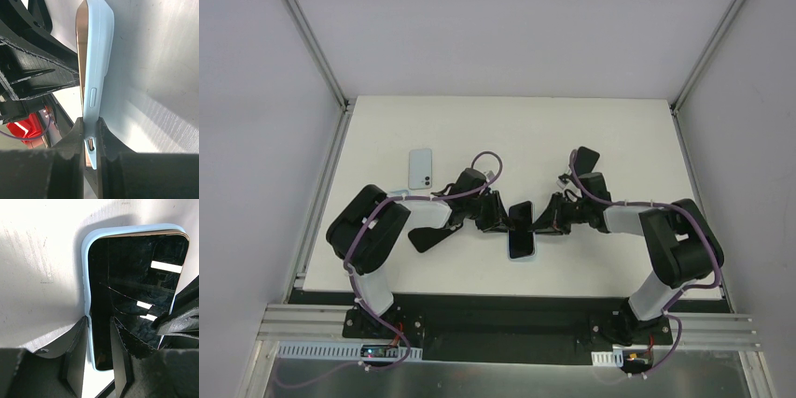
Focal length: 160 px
Question: How far are the fingers' ends from the pale blue soft phone case at (98, 50)?
Answer: 6.9cm

